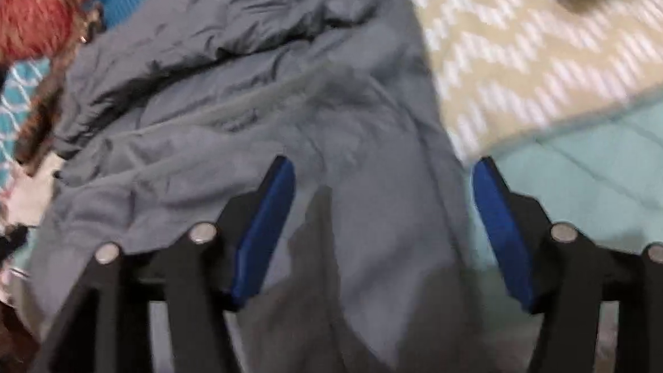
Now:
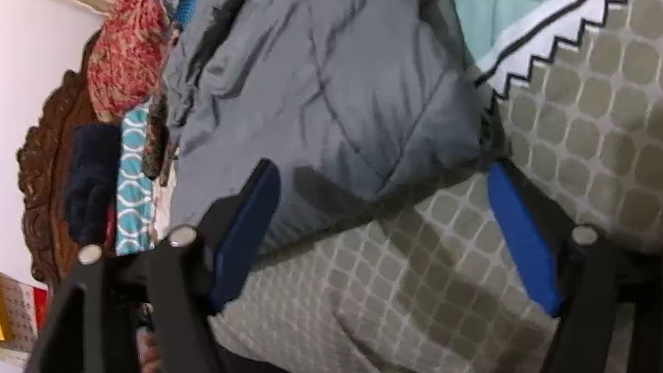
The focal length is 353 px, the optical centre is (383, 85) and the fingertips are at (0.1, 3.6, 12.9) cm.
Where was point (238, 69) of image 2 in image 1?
[180, 184]
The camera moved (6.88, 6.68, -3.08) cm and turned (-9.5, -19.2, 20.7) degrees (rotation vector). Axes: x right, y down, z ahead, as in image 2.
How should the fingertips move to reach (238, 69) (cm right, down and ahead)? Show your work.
Same point in image 1: (180, 184)
Lens distortion: too large to triangulate
Estimated depth ≈ 25.8 cm
Right of the camera ≈ -11.3 cm
Down from the camera ≈ -1.3 cm
From the fingertips = (right, down, depth) − fingertips = (-11.3, -1.3, 25.8) − (0.1, 3.6, 12.9) = (-11.4, -4.9, 12.9) cm
If I closed now, would that point be between the fingertips? no
